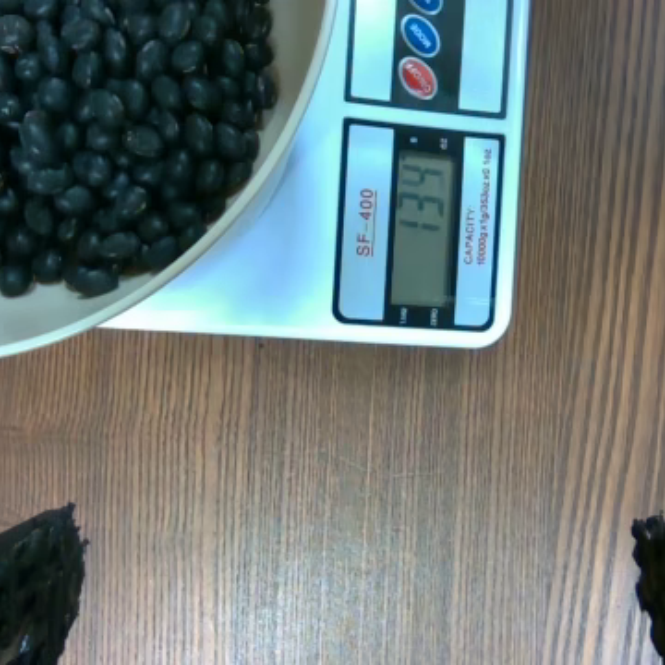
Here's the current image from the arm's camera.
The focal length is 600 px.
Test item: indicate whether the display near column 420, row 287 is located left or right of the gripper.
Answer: Right.
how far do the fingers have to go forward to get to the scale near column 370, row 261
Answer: 120 millimetres.
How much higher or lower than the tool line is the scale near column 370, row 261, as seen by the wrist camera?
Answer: Up by 6 millimetres.
